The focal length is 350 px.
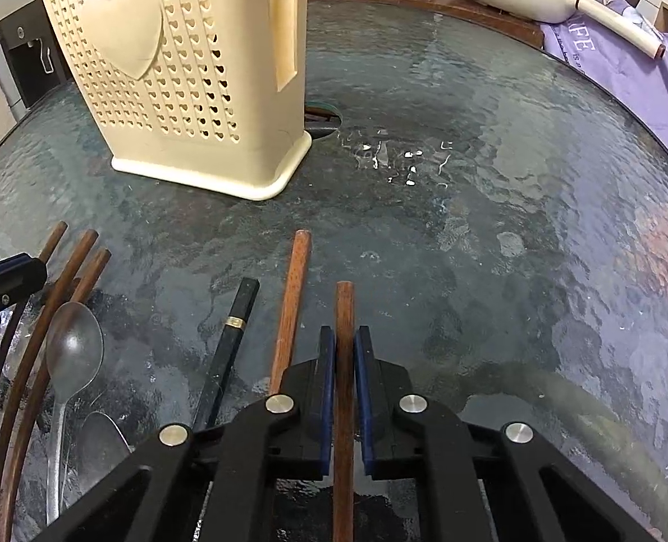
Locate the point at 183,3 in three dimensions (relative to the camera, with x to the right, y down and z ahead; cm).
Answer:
(-5.6, -9.7, 8.9)

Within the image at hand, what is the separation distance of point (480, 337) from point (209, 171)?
0.515 feet

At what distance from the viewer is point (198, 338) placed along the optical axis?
0.444 feet

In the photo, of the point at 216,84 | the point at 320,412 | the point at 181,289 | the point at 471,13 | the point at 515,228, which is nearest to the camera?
the point at 320,412

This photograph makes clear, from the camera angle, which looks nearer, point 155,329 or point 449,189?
point 155,329

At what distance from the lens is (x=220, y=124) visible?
14.3 cm

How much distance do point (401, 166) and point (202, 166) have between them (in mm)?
112

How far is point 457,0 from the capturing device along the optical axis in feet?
1.545

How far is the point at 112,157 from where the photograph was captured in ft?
0.675

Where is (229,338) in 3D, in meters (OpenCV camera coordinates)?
(-0.041, 0.027, 0.130)

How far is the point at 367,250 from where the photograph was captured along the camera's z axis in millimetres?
160

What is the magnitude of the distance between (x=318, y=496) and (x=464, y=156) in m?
0.202

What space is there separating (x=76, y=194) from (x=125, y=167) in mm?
44

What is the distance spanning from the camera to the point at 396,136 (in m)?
0.210

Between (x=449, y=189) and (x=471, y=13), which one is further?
(x=471, y=13)

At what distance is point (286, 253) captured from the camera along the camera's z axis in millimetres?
159

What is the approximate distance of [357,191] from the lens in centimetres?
18.1

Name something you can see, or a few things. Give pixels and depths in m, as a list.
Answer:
- counter (511, 251): 0.160 m
